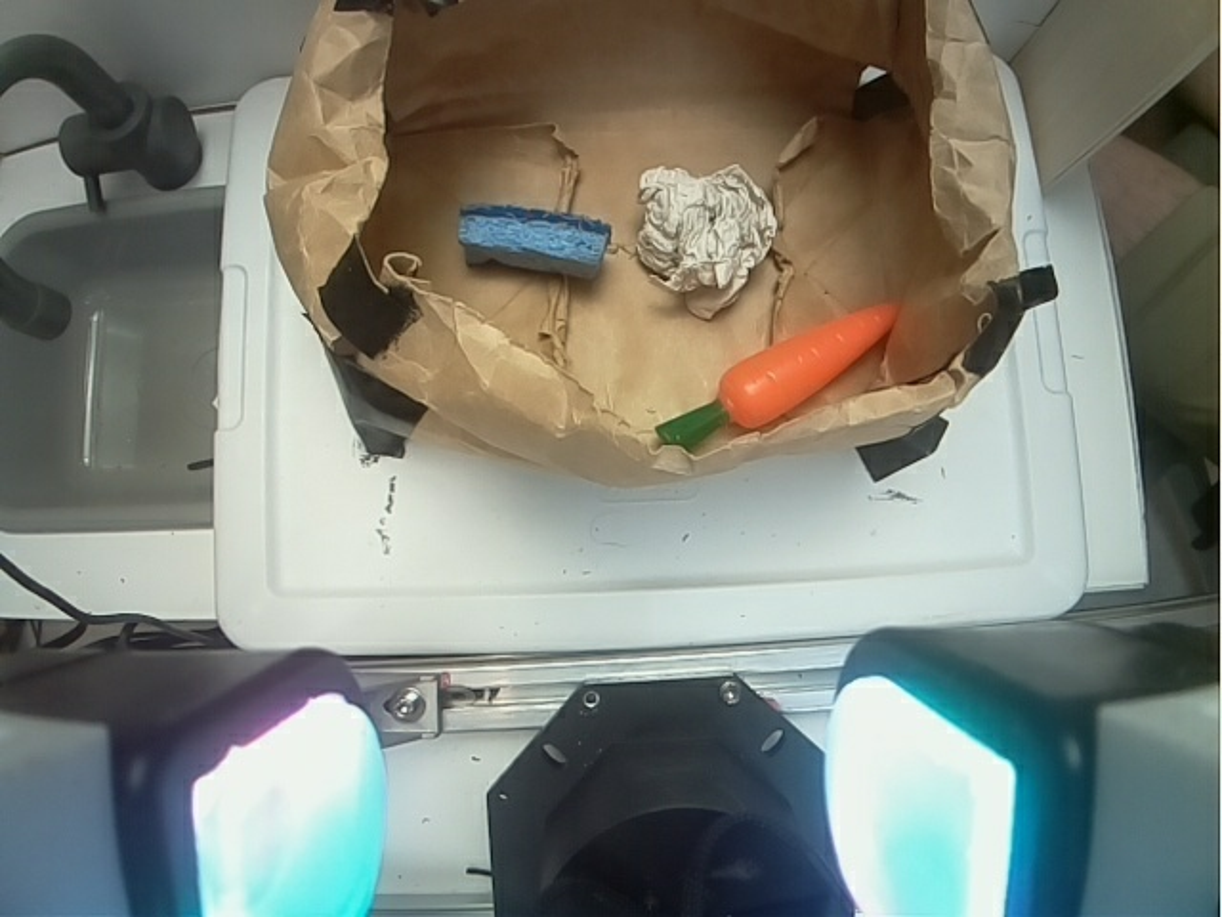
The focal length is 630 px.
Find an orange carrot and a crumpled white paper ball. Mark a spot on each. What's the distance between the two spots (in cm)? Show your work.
Orange carrot: at (802, 365), depth ≈ 27.2 cm
Crumpled white paper ball: at (707, 228), depth ≈ 27.3 cm
Offset across the image ≈ 7.3 cm
Depth offset = 27.3 - 27.2 = 0.1 cm
Total distance = sqrt(offset across the image^2 + depth offset^2) = sqrt(7.3^2 + 0.1^2) = 7.3 cm
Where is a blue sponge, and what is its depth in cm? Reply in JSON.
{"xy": [537, 241], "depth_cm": 27.2}
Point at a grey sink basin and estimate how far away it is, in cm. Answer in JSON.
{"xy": [96, 383], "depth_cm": 38.6}
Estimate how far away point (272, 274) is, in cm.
30.8
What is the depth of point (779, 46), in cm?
27.7
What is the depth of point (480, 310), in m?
0.30
